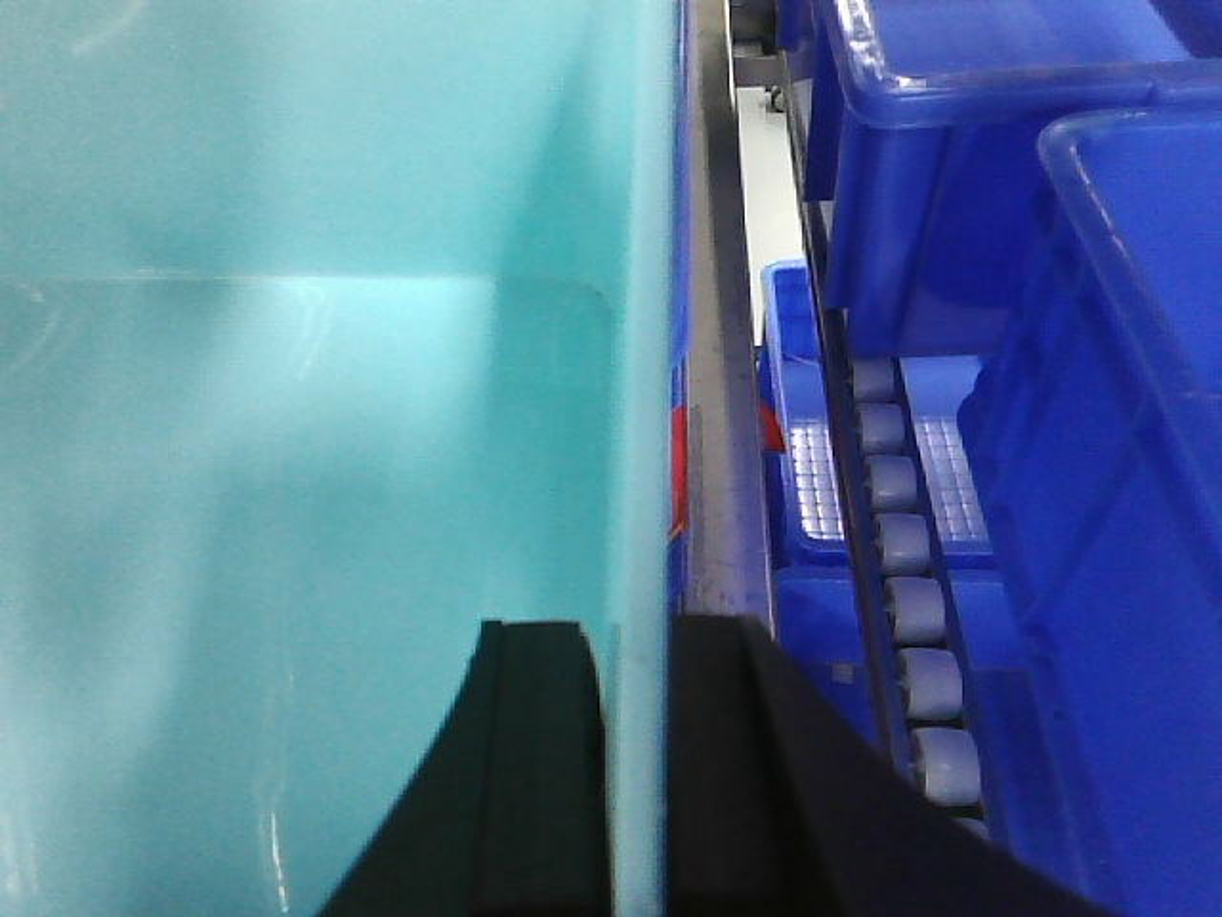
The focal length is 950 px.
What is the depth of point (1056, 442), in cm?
37.4
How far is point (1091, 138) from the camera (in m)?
0.37
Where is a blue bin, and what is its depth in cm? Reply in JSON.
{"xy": [1093, 415], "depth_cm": 33.6}
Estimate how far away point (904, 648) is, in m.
0.42
